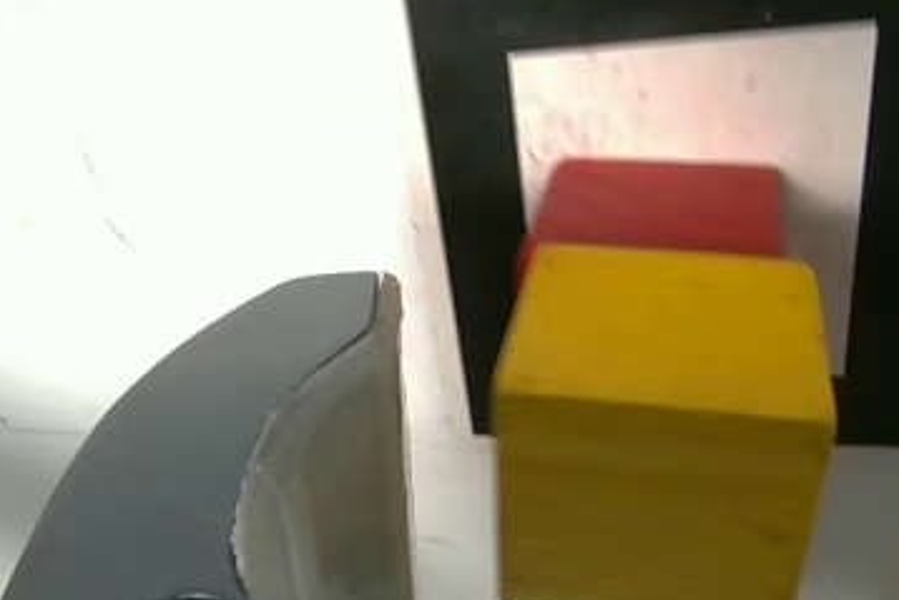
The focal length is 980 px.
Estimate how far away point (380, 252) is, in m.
0.210
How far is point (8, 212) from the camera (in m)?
0.231
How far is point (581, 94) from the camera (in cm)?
18.0
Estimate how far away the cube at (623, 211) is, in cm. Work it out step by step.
Real size ~ 4.2 cm
Opposite edges: (536, 220), (778, 197)
Apparent size = sqrt((778 - 536)**2 + (220 - 197)**2) = 243 px
Depth = focal length * real size / apparent size = 980 * 4.2 / 243 = 16.9 cm
